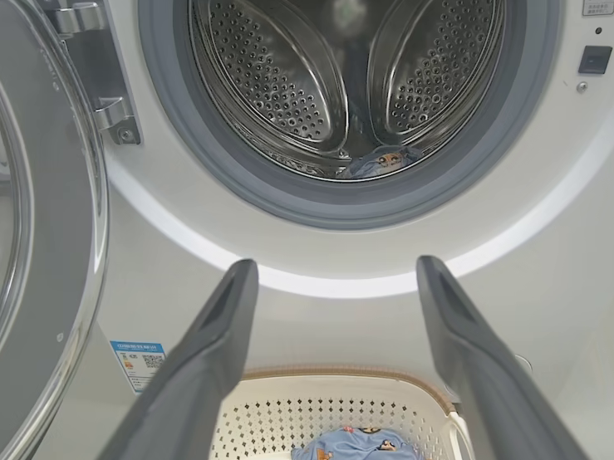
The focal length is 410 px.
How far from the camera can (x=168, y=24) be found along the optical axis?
320mm

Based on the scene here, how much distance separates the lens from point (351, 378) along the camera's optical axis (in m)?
0.453

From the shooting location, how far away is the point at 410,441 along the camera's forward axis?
47.0 centimetres

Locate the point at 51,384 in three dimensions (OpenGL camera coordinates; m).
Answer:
(-0.120, -0.073, -0.196)

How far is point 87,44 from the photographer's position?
328 millimetres

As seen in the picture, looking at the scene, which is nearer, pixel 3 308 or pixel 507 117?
pixel 3 308

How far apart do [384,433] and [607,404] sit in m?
0.353

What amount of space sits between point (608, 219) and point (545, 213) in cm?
6.0

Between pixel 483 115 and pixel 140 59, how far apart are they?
296 millimetres

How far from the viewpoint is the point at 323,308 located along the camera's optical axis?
1.470 feet

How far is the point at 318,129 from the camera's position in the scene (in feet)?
2.296

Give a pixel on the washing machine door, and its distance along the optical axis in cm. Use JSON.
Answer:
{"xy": [46, 157], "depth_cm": 23.1}

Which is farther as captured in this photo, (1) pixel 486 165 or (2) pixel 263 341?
(2) pixel 263 341

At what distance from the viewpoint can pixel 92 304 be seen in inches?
8.69

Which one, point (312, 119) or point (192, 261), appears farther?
point (312, 119)

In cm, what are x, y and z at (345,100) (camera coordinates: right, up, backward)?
(6.3, 21.2, -66.9)

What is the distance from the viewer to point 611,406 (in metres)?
0.556

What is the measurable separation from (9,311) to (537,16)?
16.15 inches
